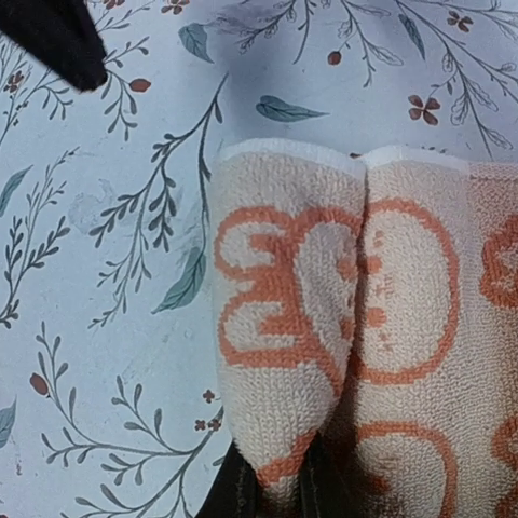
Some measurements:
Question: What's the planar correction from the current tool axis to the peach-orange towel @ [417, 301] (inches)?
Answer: Right 1.4 in / up 1.5 in.

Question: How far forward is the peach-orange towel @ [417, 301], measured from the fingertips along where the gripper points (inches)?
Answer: About 0.5 in.

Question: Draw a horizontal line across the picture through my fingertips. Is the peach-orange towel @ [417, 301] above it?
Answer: Yes.

